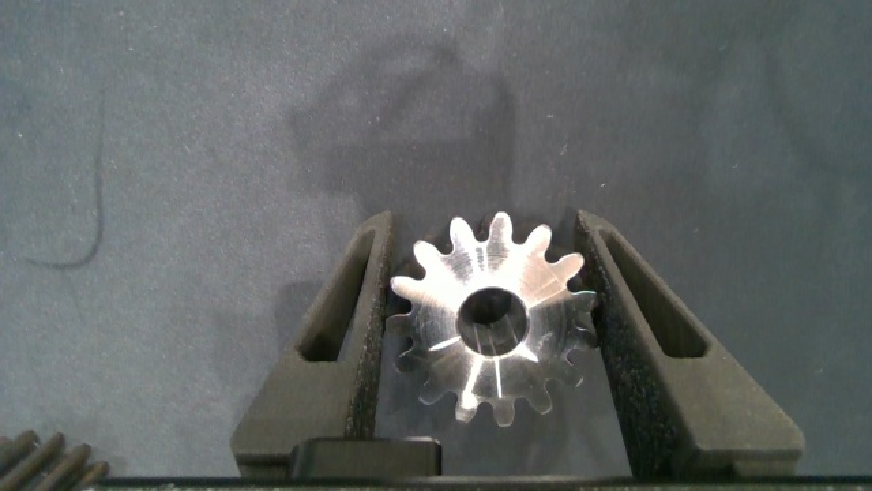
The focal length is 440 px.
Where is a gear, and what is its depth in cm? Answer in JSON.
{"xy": [492, 329], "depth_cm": 11.3}
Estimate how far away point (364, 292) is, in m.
0.087
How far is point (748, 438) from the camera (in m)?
0.062
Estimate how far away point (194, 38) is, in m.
0.115
